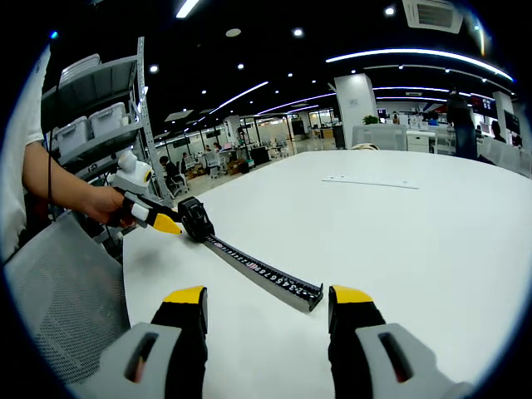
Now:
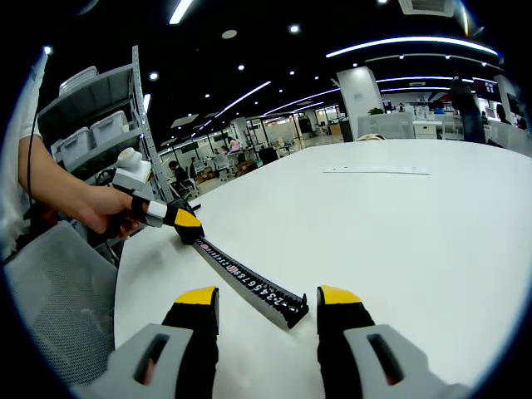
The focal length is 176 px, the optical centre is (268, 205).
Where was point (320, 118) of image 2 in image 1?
[313, 121]
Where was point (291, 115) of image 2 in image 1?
[284, 116]
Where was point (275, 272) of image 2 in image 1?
[290, 268]
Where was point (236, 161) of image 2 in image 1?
[227, 159]
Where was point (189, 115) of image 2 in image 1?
[184, 110]
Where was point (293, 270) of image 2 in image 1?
[305, 266]
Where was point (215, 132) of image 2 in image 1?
[208, 129]
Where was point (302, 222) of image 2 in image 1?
[308, 226]
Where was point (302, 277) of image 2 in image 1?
[314, 272]
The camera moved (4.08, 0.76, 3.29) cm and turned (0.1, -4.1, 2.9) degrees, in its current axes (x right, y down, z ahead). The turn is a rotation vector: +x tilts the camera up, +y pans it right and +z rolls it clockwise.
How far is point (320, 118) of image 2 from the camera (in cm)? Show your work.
Same point in image 1: (313, 121)
Lens distortion: too large to triangulate
Depth ≈ 537.6 cm
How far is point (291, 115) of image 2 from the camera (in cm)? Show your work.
Same point in image 1: (284, 116)
Lens distortion: too large to triangulate
Depth ≈ 535.6 cm
